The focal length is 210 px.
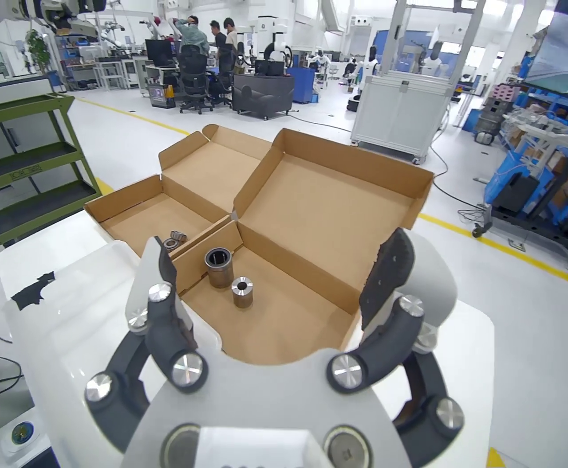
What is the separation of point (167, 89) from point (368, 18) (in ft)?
15.68

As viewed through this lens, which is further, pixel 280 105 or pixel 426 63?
pixel 280 105

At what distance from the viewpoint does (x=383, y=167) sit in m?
0.39

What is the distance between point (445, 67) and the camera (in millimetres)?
2145

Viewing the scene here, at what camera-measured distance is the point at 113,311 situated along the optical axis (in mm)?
379

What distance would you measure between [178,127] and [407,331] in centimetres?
357.9

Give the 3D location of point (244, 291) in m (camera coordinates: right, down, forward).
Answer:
(-0.063, 0.120, 0.375)

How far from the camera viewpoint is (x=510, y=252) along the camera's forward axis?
4.727 ft

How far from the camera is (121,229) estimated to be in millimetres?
537

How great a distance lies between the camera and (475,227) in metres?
1.66

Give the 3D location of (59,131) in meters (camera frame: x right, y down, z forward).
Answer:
(-1.426, -0.593, 1.268)

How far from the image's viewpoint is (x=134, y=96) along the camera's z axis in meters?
4.44

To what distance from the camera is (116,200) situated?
0.56 meters

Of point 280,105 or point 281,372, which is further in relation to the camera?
point 280,105

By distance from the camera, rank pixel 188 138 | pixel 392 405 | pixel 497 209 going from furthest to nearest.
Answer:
pixel 497 209, pixel 188 138, pixel 392 405

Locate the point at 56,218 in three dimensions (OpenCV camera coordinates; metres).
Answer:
(-1.477, -0.031, 1.316)

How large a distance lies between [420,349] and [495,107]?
5620 mm

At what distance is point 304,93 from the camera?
4595 millimetres

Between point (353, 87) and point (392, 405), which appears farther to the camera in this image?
point (353, 87)

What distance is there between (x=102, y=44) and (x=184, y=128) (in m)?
3.59

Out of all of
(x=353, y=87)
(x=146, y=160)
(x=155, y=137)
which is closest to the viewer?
(x=146, y=160)

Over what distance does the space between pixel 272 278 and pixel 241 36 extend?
15.940 feet

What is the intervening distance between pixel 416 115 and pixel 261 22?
9.325 ft
